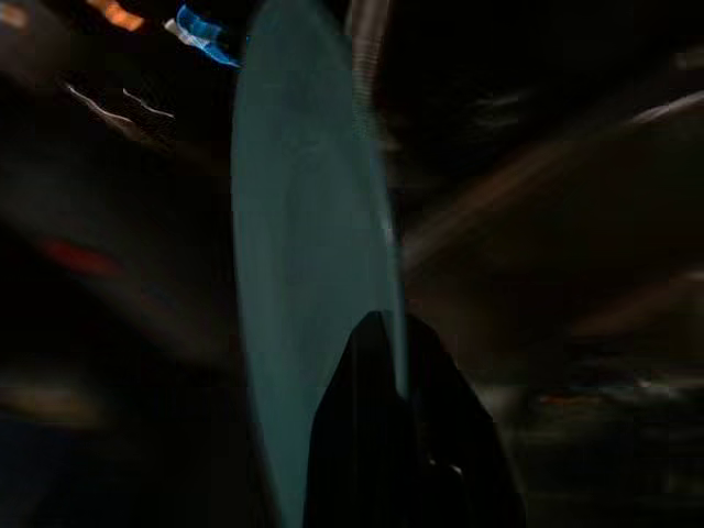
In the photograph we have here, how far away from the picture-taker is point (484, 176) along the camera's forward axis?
0.417 m

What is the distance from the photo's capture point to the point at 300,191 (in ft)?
0.563

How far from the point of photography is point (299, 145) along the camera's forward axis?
0.542 feet

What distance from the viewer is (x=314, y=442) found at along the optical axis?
7.3cm

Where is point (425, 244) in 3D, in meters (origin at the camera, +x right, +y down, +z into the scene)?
(0.069, -0.013, 0.427)

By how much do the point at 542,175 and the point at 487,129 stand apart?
0.076m

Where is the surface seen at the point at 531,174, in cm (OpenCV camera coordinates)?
(15.8, -7.4, 39.5)

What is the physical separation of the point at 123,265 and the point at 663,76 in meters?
0.474

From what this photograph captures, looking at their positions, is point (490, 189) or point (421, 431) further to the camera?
point (490, 189)

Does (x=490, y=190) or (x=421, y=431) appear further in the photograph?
(x=490, y=190)

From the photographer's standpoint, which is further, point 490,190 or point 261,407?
point 490,190

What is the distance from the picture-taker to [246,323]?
0.796 ft

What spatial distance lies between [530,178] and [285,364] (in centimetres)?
29.2

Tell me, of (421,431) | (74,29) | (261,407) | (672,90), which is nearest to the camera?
(421,431)

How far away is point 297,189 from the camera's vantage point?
17.5 cm

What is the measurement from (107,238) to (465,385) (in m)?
0.380

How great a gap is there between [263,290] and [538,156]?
29.3 cm

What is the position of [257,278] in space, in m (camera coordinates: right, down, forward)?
(-0.047, 0.010, 0.223)

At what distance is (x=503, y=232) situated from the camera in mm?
410

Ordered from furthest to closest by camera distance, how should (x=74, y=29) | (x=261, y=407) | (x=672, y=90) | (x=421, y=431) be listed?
(x=74, y=29), (x=672, y=90), (x=261, y=407), (x=421, y=431)

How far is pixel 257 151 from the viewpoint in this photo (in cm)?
20.0

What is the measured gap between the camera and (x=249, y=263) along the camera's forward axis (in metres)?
0.229

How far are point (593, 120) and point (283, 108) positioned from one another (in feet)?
1.043
